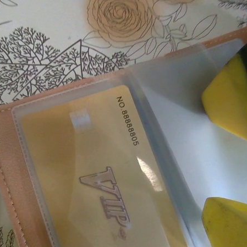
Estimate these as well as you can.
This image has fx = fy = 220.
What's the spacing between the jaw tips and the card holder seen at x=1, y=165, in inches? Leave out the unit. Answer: 1.9
